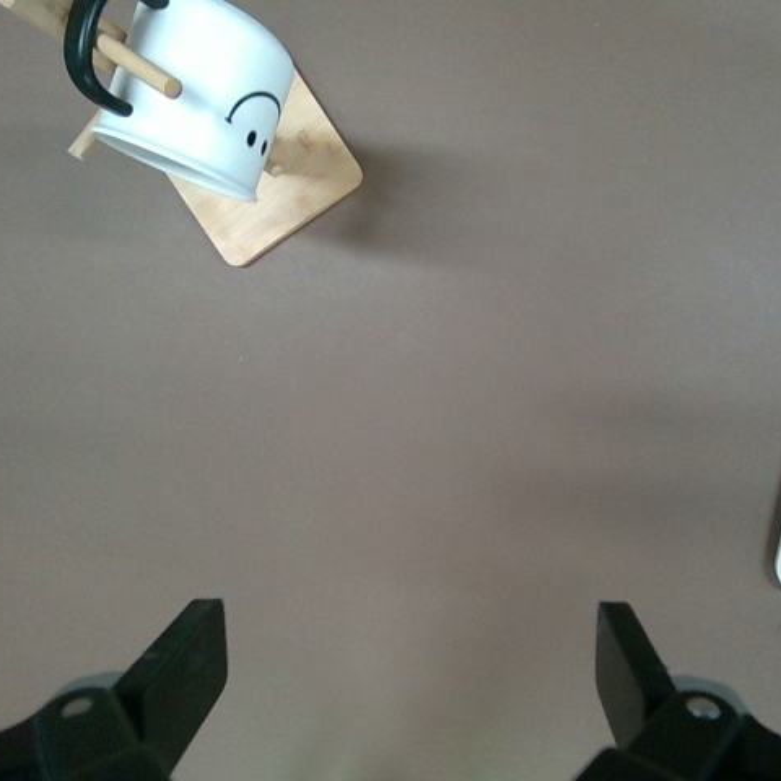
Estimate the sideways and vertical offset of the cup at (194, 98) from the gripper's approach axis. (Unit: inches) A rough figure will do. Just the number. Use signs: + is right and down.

(-5, -8)

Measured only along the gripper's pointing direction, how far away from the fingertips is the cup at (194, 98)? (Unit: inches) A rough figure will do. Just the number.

7

